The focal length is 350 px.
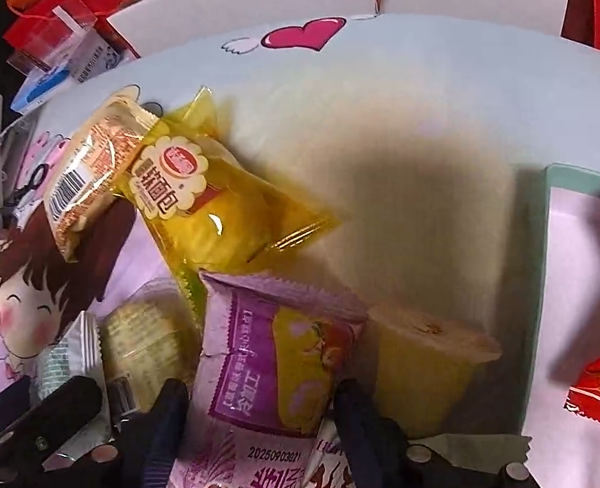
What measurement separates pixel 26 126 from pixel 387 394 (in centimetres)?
43.9

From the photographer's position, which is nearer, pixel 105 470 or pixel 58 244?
pixel 105 470

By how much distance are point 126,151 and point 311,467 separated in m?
0.179

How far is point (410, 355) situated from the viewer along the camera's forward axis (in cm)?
9.8

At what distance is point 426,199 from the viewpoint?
14.4 cm

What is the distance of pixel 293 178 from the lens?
16.4 centimetres

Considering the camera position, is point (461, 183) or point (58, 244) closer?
point (461, 183)

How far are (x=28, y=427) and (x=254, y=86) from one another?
0.683 feet

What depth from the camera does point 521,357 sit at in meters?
0.110

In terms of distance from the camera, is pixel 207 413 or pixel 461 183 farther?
pixel 461 183

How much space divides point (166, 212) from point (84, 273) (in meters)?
0.101

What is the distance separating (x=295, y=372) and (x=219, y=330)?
2.5cm

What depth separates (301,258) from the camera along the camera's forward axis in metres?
0.148

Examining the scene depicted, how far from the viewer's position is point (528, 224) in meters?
0.128

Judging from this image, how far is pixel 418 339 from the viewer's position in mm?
97

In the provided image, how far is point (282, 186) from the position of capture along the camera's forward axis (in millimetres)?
164

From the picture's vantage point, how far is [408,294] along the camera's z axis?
0.431ft

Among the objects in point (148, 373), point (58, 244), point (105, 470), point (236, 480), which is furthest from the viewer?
point (58, 244)

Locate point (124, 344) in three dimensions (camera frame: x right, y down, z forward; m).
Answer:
(-0.077, 0.043, 0.136)

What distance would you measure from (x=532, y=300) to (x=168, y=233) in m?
0.134

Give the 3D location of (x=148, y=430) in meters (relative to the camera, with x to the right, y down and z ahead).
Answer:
(-0.039, 0.048, 0.075)

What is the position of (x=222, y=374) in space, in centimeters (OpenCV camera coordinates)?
(-2.1, 3.6, 9.2)

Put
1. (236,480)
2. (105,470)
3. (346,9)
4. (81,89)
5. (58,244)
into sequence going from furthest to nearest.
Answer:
(81,89)
(346,9)
(58,244)
(236,480)
(105,470)
